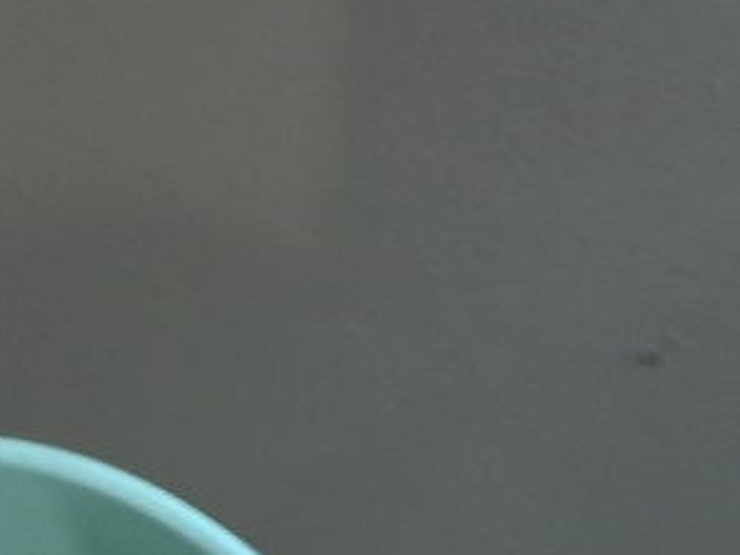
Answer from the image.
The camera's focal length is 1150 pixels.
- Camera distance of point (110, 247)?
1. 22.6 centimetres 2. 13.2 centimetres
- 1. 22.6 centimetres
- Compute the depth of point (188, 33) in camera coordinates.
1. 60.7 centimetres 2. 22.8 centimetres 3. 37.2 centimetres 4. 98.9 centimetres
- 2. 22.8 centimetres
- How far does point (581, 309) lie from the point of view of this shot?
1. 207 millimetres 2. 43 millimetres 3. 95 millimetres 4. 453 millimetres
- 1. 207 millimetres
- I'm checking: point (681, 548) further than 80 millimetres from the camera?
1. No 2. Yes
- 2. Yes
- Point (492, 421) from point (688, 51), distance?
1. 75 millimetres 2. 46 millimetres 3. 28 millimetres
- 1. 75 millimetres
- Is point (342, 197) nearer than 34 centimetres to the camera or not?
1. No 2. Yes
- 2. Yes
